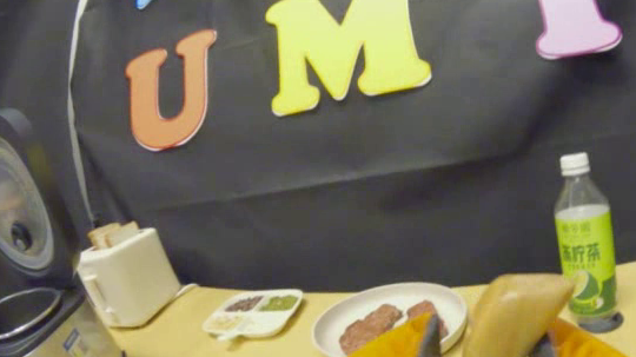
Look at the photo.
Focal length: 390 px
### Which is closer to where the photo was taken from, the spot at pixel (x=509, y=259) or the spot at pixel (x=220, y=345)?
The spot at pixel (x=220, y=345).

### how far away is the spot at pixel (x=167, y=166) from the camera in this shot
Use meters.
About 0.908 metres.

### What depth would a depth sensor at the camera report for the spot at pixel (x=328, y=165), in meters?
About 0.777 metres.

